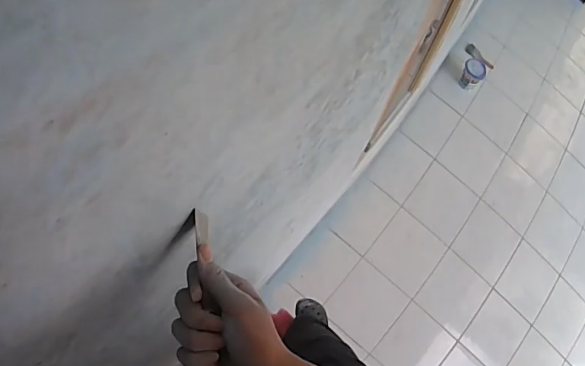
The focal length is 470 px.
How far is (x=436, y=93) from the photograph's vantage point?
90.31 inches

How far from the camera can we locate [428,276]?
82.21 inches

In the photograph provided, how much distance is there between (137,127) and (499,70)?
2.645 m

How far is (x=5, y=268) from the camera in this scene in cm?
19.4

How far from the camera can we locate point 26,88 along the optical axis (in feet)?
0.434

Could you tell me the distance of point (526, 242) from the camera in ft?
7.176

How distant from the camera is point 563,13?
261.4 centimetres

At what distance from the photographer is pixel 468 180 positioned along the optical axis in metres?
2.199

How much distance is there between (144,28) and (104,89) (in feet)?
0.096

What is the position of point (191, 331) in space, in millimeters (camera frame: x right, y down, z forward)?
(-83, 127, 380)

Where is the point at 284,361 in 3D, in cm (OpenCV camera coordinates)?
(-0.1, 15.1, 38.2)

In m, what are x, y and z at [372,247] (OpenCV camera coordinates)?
(0.370, 0.287, 2.101)

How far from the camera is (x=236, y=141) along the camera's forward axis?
0.372 metres

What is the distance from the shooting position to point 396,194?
2.152 metres
